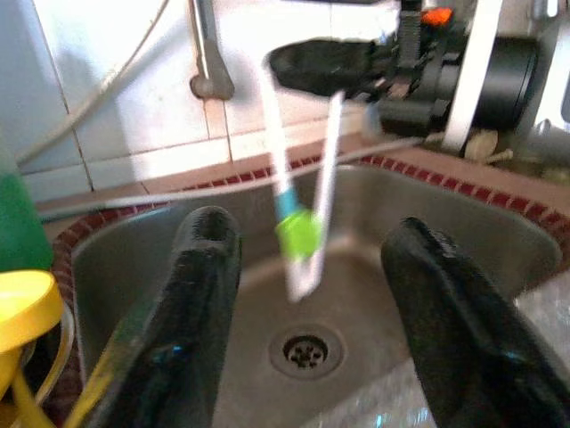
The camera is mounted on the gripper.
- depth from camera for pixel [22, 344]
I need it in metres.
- About 0.163 metres.
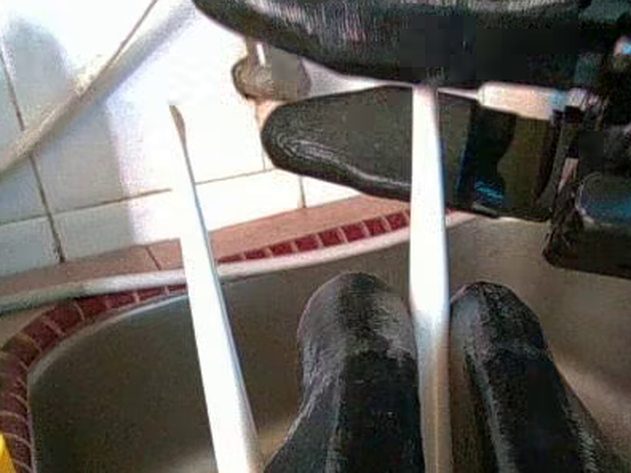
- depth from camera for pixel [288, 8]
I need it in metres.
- About 0.108 metres.
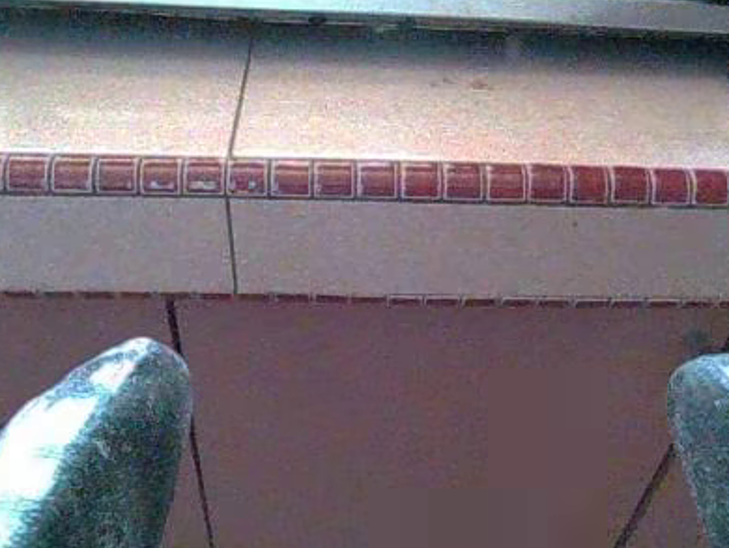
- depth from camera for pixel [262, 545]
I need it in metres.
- About 0.667 metres.
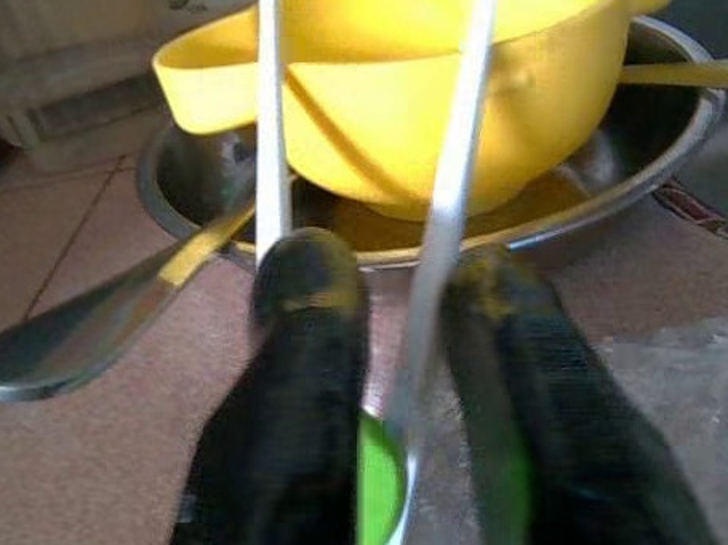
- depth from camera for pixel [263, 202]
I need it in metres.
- About 0.141 metres.
